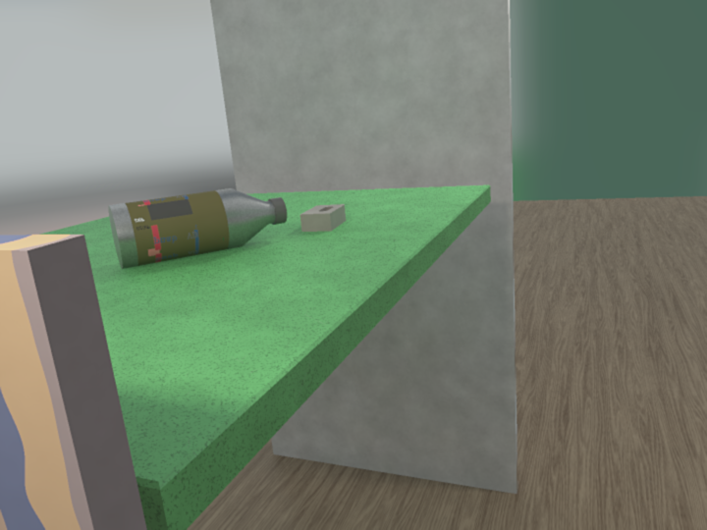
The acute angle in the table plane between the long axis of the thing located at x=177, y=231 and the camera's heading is 63 degrees.
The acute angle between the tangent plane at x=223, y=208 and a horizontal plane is 60 degrees.
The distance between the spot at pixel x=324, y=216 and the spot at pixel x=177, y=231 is 17.9 cm.
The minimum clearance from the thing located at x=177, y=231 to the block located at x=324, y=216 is 2.8 cm.
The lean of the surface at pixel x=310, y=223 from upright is 0 degrees.
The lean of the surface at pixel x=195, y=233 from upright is 7 degrees.
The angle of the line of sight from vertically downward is 75 degrees.
